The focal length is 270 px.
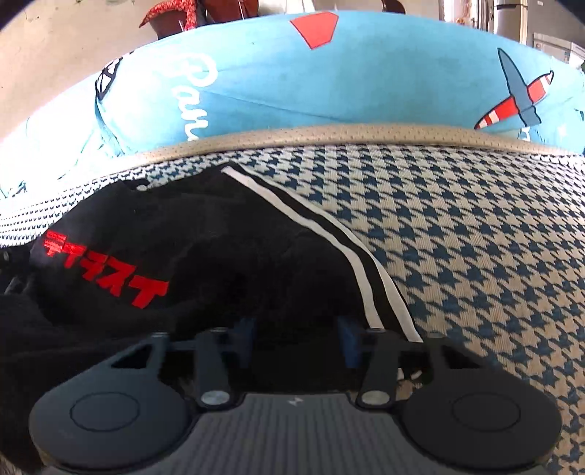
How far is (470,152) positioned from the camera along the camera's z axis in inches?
10.60

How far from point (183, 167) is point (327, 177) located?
0.18 m

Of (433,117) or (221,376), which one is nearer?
(221,376)

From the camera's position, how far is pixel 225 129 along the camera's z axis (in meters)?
0.33

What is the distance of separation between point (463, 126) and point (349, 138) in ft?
0.56

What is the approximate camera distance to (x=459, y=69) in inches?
9.80

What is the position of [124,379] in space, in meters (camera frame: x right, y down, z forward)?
(-0.045, 0.033, 0.057)

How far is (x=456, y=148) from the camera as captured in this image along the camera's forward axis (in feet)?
0.91

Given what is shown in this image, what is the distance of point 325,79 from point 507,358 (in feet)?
1.12

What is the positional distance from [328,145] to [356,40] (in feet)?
0.49

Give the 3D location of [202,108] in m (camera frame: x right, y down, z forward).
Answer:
(-0.125, -0.197, 0.317)

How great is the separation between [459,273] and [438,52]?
293 millimetres

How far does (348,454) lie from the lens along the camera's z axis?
0.04 meters

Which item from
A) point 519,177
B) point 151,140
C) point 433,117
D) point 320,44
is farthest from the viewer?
point 151,140

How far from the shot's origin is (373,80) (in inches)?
11.01

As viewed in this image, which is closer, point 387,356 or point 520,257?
point 387,356

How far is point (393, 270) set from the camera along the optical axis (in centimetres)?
18.4

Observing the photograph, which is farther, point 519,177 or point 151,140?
point 151,140

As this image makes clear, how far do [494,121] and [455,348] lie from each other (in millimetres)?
375

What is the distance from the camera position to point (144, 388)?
0.180ft

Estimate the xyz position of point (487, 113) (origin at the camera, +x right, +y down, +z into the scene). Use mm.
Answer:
(268, -196, 271)

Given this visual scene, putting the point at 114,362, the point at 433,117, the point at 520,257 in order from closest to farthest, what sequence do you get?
the point at 114,362, the point at 520,257, the point at 433,117

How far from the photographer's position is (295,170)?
0.27m
